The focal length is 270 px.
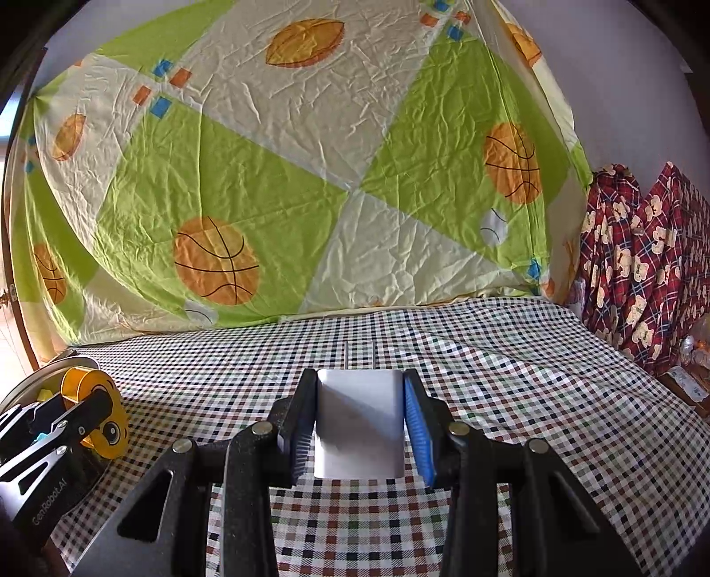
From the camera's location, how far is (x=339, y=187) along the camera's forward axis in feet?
1.279

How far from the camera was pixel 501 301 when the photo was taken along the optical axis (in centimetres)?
43.1

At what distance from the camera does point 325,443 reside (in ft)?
0.327

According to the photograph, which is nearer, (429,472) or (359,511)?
(429,472)

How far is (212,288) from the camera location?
0.417 meters

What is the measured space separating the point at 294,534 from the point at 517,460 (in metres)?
0.153

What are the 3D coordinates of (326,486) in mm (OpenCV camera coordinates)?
(-23, 134, 170)

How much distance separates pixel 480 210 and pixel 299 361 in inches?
15.13

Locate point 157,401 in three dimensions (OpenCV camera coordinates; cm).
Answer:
(-25.4, 12.1, 26.1)

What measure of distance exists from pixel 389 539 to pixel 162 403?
0.297 metres

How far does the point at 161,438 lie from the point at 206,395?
0.086 metres

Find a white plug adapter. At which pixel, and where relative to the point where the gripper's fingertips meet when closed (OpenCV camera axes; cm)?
(359, 426), offset (0.0, 1.1, -2.8)

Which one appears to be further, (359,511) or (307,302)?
(307,302)

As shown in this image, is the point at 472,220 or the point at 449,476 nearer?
the point at 449,476

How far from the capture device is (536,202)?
40.9 centimetres

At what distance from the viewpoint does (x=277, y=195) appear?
38.1cm

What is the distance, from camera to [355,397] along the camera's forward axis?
10.5 centimetres

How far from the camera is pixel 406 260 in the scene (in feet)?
1.445
